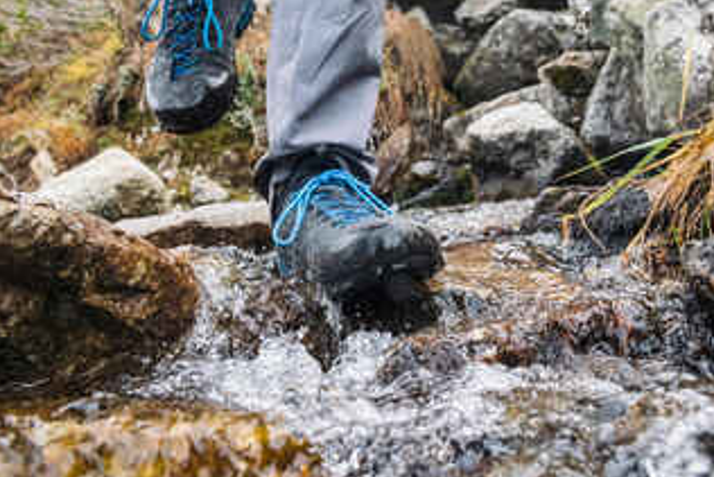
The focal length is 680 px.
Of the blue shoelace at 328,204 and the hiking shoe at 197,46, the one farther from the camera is the hiking shoe.
